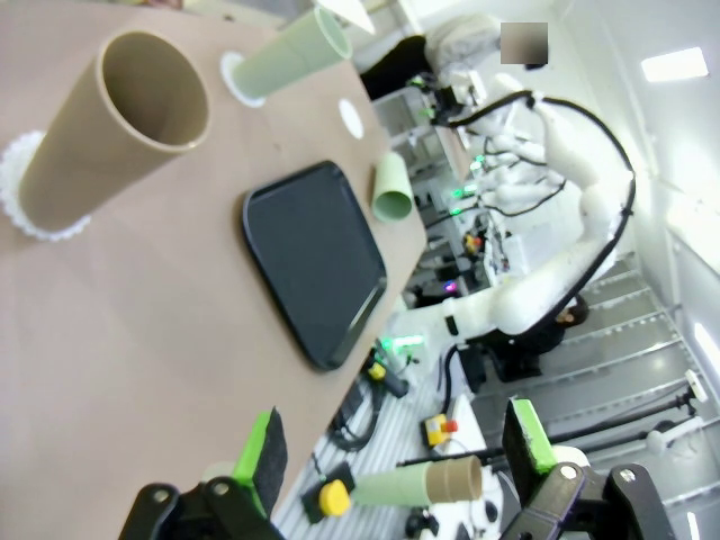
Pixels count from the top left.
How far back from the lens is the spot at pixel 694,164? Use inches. 98.5 inches or so.
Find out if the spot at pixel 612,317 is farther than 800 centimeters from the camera no
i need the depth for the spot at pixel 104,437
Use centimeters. It's roughly 25.6 centimeters from the lens.
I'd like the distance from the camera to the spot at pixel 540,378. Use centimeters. It's about 373.3 centimeters away.
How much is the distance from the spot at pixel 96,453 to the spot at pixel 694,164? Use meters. 3.897 meters or so.
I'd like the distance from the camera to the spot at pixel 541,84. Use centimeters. Close to 424.0 centimeters.
